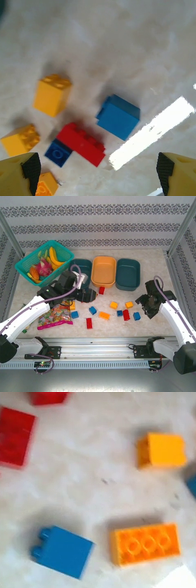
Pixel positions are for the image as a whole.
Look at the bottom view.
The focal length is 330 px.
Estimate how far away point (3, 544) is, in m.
0.277
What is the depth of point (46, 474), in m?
0.306
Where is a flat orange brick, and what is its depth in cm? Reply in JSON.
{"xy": [145, 543], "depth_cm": 30.8}
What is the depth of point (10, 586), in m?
0.271
